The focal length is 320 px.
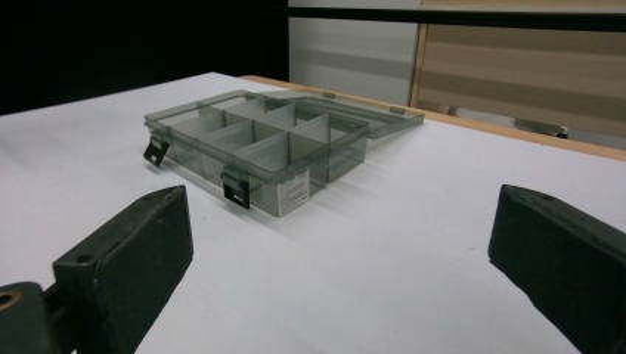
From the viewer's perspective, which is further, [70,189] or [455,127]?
[455,127]

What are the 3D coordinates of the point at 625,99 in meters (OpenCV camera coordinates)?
(0.999, -0.250, 1.016)

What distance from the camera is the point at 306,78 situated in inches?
70.27

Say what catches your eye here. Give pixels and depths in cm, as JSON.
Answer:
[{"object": "box", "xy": [259, 145], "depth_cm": 26.6}]

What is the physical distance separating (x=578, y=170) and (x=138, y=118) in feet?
1.70

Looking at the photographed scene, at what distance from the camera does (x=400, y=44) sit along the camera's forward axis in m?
1.38

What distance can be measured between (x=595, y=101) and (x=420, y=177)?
1.17m

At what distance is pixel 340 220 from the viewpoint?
0.792 ft

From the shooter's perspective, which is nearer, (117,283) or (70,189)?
(117,283)

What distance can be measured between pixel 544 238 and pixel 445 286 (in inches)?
5.18

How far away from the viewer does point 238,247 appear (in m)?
0.22

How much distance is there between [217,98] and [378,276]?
296 mm

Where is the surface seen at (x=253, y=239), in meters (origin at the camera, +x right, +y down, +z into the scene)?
(-0.041, 0.043, 0.223)

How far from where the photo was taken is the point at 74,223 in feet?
0.78

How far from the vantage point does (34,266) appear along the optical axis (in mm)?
200

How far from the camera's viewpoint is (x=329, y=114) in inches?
12.88

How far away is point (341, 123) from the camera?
0.32 m

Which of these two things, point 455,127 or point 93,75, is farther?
point 93,75
